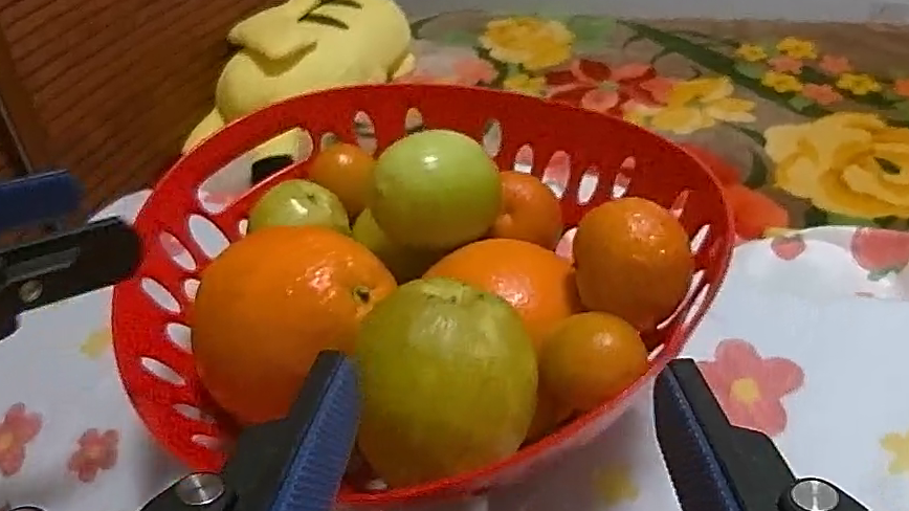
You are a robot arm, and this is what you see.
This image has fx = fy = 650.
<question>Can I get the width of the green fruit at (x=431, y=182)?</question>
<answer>5.1cm or so.</answer>
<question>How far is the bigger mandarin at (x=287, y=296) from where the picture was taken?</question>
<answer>The camera is 19.8cm from the bigger mandarin at (x=287, y=296).</answer>
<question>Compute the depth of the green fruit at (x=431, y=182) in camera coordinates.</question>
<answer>It's roughly 24.4cm from the lens.</answer>
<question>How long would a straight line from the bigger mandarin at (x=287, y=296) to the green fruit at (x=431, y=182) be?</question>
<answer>7.3cm</answer>
